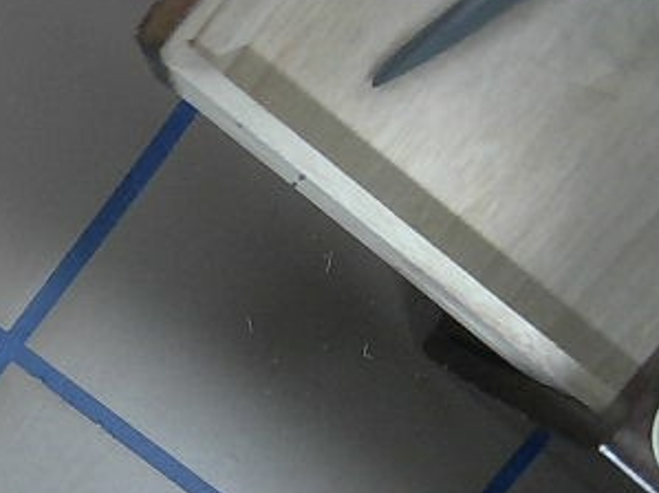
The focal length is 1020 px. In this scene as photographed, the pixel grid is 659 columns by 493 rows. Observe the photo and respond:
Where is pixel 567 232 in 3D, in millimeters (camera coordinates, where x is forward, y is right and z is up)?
(390, 87, 5)

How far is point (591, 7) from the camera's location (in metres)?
0.396

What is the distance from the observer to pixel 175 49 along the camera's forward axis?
0.355 m

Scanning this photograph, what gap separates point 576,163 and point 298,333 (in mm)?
164

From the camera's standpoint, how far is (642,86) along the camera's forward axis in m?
0.397

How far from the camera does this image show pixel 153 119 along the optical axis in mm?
488

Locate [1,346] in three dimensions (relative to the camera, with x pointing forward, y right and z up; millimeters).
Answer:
(475, -157, -47)

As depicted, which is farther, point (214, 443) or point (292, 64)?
point (214, 443)

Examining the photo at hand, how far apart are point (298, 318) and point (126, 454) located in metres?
0.107

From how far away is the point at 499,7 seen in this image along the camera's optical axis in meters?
0.390

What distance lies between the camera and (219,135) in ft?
1.615

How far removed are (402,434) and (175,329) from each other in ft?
0.405

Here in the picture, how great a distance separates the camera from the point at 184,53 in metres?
0.356

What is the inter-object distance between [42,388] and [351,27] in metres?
0.228

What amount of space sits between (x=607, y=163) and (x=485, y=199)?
0.152 ft

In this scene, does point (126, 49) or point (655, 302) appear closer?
point (655, 302)

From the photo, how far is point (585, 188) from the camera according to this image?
392 millimetres

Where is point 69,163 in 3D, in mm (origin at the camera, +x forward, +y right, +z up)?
(481, -123, 40)

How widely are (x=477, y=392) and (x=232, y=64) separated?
8.83 inches

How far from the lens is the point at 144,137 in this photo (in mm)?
487

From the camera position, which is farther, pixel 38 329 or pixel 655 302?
pixel 38 329
